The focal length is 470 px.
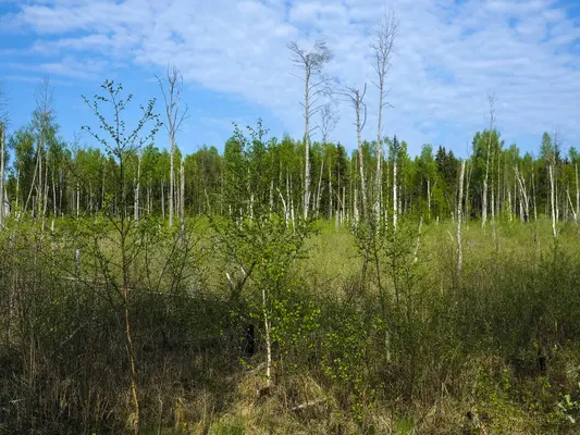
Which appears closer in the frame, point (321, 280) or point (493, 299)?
point (493, 299)

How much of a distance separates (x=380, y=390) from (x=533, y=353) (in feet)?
9.08

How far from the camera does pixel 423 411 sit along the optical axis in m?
5.65

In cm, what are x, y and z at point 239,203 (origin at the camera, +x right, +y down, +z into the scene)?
(-67, -18, 633)

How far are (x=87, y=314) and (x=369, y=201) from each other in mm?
4562

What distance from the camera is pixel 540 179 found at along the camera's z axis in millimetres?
41453

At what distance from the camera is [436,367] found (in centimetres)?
612

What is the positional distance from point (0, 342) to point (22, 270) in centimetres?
144

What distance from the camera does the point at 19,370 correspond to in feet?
19.7

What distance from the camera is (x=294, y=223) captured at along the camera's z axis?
20.7ft

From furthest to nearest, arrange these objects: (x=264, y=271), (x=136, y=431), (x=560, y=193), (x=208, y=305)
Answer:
1. (x=560, y=193)
2. (x=208, y=305)
3. (x=264, y=271)
4. (x=136, y=431)

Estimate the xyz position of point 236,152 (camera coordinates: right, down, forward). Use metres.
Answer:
(-0.74, -0.89, 6.55)

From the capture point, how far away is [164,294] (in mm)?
8414

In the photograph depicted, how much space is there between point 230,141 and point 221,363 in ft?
11.0

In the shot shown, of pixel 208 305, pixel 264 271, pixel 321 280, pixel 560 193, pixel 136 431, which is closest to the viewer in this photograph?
pixel 136 431

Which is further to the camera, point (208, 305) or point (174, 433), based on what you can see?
point (208, 305)

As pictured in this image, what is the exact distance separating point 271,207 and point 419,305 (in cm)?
242

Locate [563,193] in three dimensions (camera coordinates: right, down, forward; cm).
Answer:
(2016, -181, 3551)

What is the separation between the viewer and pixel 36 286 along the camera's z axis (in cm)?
574

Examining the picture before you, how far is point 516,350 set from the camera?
7.23 m

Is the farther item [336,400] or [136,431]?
[336,400]

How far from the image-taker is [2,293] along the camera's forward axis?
5914mm

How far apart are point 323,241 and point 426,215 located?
11033 mm
